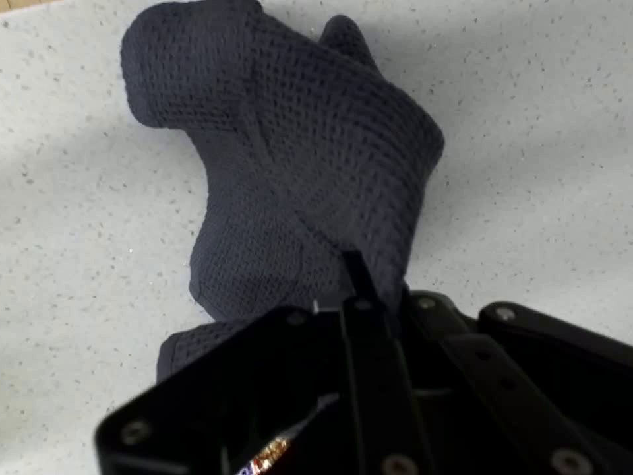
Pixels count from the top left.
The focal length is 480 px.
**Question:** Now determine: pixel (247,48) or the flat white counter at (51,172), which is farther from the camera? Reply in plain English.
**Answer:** Looks like the flat white counter at (51,172).

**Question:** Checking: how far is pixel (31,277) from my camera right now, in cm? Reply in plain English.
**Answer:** Roughly 26.3 cm from the viewpoint.

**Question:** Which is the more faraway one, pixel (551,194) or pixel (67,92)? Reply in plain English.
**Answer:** My answer is pixel (551,194).

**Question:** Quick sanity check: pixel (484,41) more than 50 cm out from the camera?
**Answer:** nope

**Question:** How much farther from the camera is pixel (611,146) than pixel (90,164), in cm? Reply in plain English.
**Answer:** My estimate is 10.3 cm.

